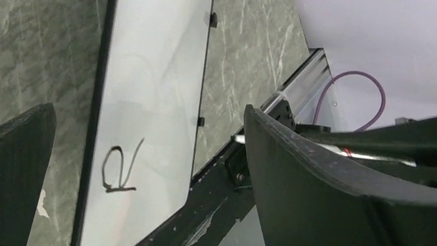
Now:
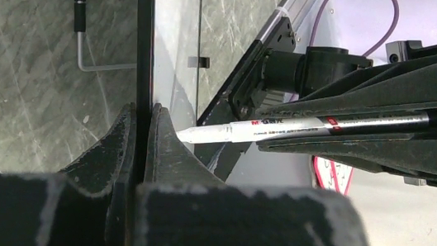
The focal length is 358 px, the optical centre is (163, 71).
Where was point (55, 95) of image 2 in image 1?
[74, 123]
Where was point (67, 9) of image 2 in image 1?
[93, 61]
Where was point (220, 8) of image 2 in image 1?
[221, 82]
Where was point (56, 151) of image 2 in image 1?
[67, 170]
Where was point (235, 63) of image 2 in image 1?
[232, 133]
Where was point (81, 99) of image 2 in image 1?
hidden
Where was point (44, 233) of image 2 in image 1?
on the gripper
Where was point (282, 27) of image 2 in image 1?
[281, 109]
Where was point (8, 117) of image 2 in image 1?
hidden
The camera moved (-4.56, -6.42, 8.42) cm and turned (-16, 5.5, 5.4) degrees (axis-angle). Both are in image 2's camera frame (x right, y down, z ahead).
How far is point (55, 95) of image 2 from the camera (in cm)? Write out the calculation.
In image 1: (74, 123)
Lens distortion: small
With the camera's turn undone = (74, 123) rotated by (16, -5.5, -5.4) degrees = (38, 33)
Disparity in y = 33 - 95 = -62 px
Pixels from centre = 33 - 71 = -38 px
Depth = (focal length · move down - pixels from centre · move ahead) / disparity = (358 · (-6.42) - (-38) · 8.42) / (-62) = (-2298.36 - (-319.96)) / (-62) = -1978.4 / (-62) = 31.9 cm
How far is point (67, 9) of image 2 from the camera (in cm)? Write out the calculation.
In image 1: (93, 61)
Lens distortion: small
With the camera's turn undone = (93, 61) rotated by (16, -5.5, -5.4) degrees = (47, -35)
Disparity in y = -35 - 9 = -44 px
Pixels from centre = -35 - 71 = -106 px
Depth = (focal length · move down - pixels from centre · move ahead) / disparity = (358 · (-6.42) - (-106) · 8.42) / (-44) = (-2298.36 - (-892.52)) / (-44) = -1405.84 / (-44) = 32.0 cm
